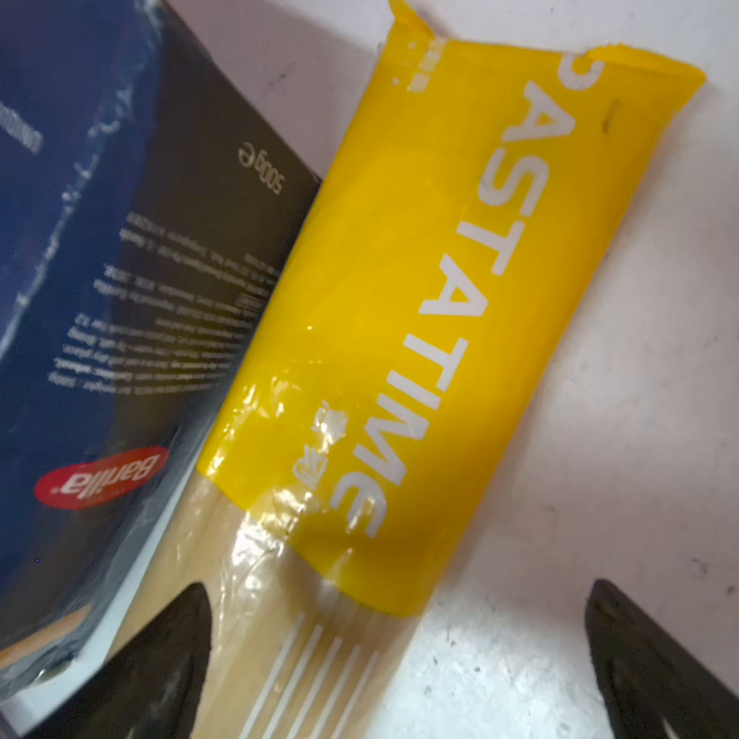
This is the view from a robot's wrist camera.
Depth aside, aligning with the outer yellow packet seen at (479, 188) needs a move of 24 mm to the right and 78 mm up.
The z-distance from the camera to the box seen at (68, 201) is 77 mm.
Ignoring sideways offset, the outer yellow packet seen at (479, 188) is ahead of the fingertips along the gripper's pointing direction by 51 mm.
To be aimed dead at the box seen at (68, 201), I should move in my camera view up.
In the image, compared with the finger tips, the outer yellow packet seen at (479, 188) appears higher.
